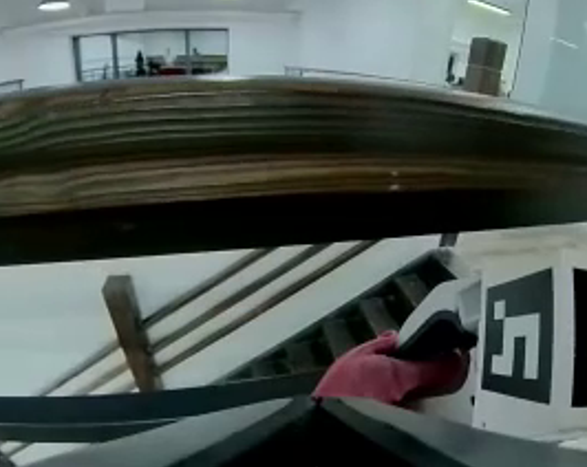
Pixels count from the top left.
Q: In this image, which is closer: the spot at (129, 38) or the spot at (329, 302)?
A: the spot at (329, 302)
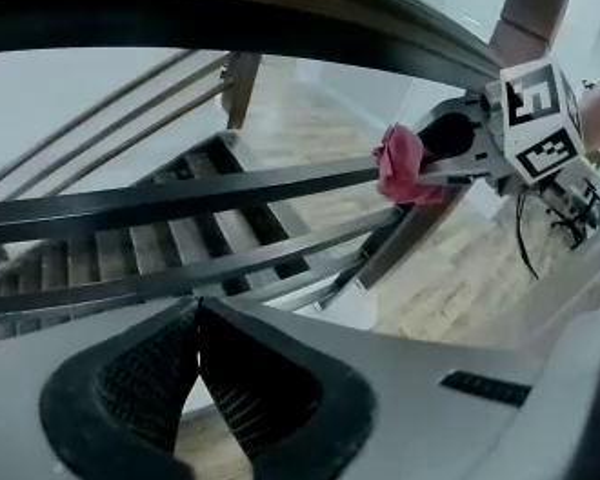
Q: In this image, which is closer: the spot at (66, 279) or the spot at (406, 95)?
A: the spot at (66, 279)
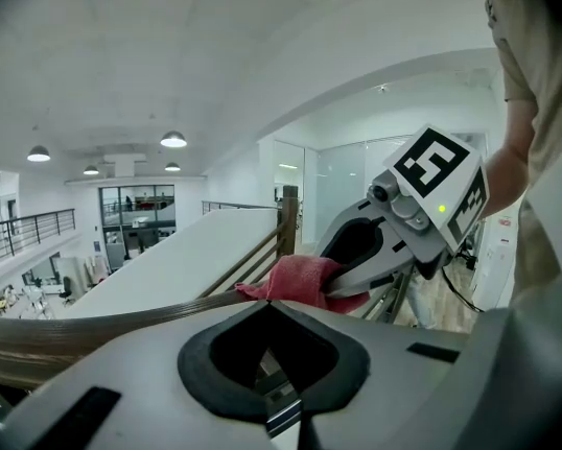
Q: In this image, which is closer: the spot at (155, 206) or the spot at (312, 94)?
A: the spot at (312, 94)
